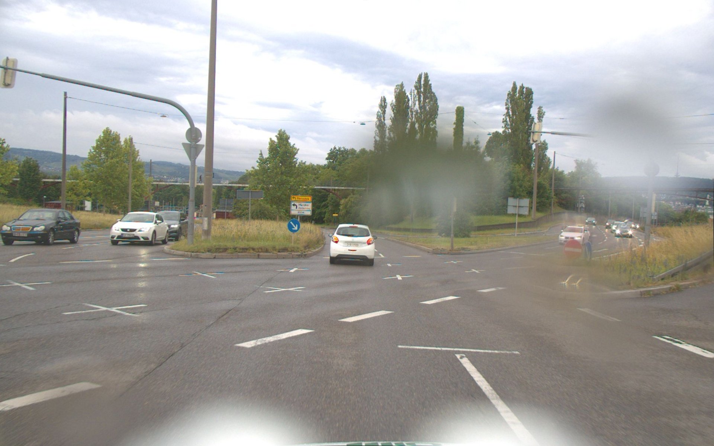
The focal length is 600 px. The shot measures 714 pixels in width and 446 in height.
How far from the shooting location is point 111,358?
648 cm

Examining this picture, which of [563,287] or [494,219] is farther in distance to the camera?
[494,219]

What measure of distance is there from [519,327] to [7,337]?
23.3 feet

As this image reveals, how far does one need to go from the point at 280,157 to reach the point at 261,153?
2532 millimetres

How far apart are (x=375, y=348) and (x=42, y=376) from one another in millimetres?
3671

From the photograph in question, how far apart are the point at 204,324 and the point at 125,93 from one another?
51.9ft

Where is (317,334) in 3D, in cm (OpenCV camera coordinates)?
(-63, 152, 831)

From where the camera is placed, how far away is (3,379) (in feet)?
18.0

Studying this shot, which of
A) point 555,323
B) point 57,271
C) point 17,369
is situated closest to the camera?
point 17,369

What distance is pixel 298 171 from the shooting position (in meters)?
68.1

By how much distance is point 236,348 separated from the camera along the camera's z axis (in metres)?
7.24

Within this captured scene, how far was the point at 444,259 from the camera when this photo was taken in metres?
29.4

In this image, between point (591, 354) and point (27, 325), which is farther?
point (27, 325)

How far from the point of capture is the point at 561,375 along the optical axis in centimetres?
631

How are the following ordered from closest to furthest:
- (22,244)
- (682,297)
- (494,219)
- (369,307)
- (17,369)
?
1. (17,369)
2. (369,307)
3. (682,297)
4. (22,244)
5. (494,219)

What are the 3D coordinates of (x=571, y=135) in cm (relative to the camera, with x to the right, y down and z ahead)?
(993, -381, 2863)

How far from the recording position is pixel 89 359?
640 centimetres

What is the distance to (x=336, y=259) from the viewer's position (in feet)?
71.7

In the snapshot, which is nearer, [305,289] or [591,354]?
[591,354]

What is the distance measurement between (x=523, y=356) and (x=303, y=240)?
21.8 meters

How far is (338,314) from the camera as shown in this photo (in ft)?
33.0

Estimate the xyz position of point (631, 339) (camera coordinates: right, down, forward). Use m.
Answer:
(3.88, 1.65, 8.67)

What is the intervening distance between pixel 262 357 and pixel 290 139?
6062 centimetres
